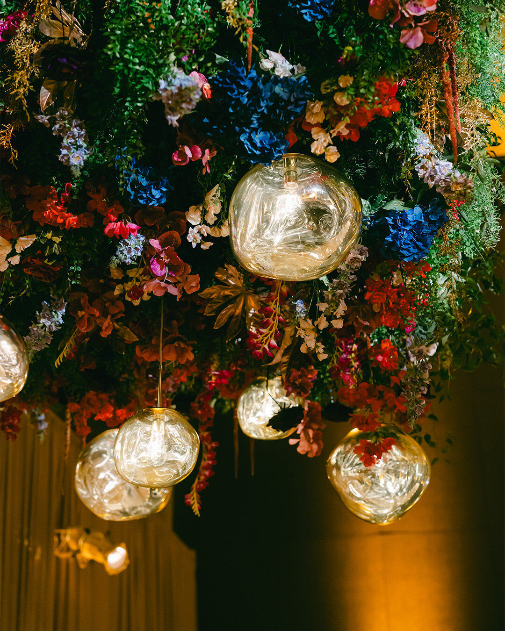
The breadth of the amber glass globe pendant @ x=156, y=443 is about 0.2 metres.
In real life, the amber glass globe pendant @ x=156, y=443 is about 0.5 metres long.
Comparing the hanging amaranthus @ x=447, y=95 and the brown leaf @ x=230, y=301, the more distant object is the brown leaf.
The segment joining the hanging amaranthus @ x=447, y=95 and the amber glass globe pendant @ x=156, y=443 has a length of 1.1 metres.
